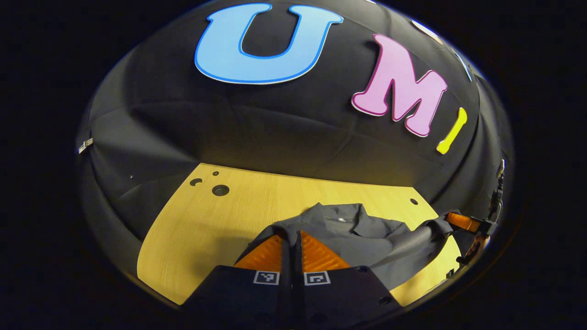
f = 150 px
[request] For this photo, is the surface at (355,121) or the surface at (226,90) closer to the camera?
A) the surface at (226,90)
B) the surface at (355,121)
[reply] A) the surface at (226,90)
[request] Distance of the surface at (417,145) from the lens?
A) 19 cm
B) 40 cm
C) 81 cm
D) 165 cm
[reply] B) 40 cm
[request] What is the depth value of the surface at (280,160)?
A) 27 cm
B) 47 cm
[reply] B) 47 cm
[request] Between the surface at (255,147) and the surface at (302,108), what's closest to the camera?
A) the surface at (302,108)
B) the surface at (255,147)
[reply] A) the surface at (302,108)
